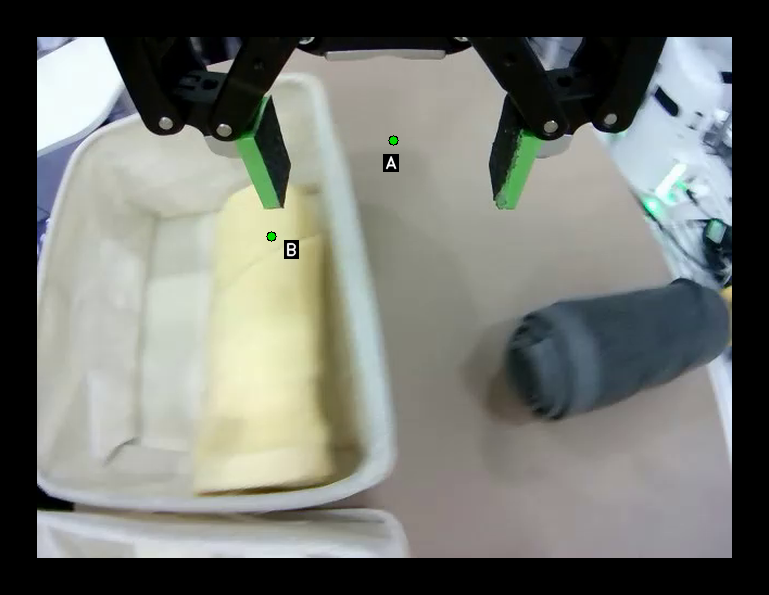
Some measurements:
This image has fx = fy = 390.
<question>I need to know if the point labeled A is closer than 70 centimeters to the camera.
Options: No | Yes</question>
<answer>Yes</answer>
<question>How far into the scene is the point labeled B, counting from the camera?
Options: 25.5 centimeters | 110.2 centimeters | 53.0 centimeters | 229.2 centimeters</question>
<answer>25.5 centimeters</answer>
